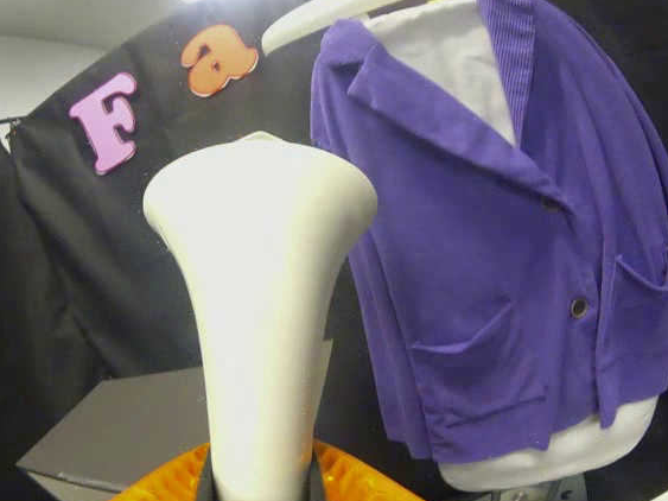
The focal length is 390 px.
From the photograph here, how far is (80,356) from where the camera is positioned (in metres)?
0.991

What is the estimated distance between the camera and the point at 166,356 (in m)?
1.078

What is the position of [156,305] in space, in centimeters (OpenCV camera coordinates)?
(-52.5, 18.6, 105.7)

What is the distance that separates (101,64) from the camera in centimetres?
94.2

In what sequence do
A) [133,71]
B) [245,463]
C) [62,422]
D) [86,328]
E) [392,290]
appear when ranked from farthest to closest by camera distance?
[86,328] → [133,71] → [62,422] → [392,290] → [245,463]

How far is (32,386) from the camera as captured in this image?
815 millimetres

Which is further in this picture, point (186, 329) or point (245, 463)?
point (186, 329)

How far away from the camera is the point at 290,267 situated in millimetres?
118

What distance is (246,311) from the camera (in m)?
0.112

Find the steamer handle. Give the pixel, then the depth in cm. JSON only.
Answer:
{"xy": [256, 310], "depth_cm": 11.2}

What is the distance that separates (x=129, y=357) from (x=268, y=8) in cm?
130.1

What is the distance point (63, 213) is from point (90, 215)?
4.11 inches

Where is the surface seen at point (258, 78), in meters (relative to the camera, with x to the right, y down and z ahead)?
(-0.179, -0.529, 0.933)

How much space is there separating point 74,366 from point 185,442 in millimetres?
852

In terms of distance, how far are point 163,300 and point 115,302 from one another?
16.1 cm

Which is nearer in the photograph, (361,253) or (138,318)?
(361,253)

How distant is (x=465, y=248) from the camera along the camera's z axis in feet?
1.247

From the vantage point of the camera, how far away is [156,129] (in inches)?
38.56
